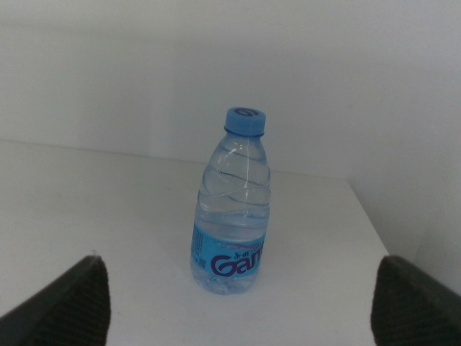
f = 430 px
Right now, the bottle located at [232, 208] is 23 cm from the gripper tips.
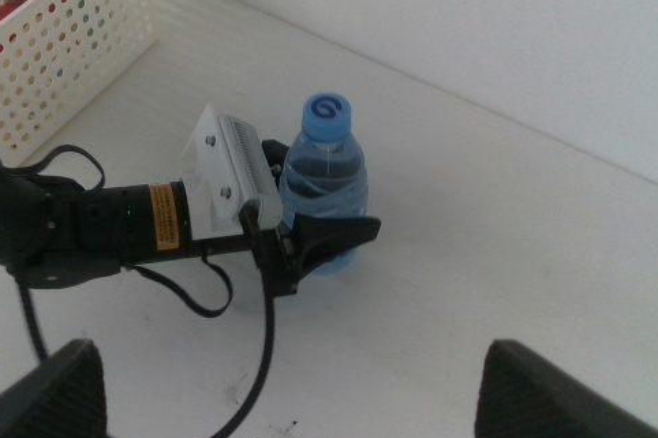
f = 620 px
Right now, the bottle located at [322, 182] is 32 cm from the gripper tips.
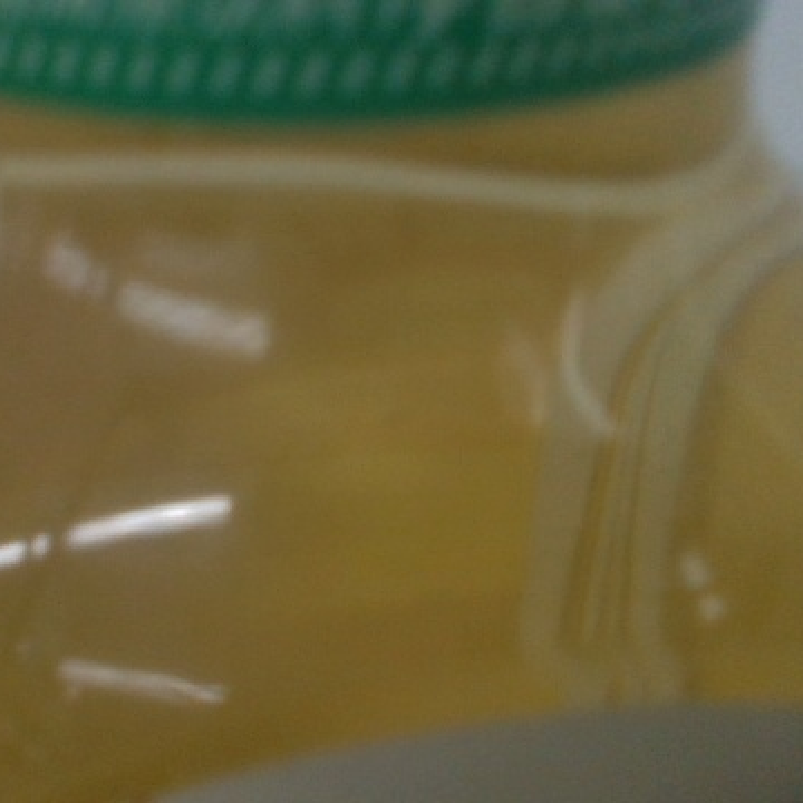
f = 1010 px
Right now, the bottle located at [335, 465] is 13 cm from the gripper tips.
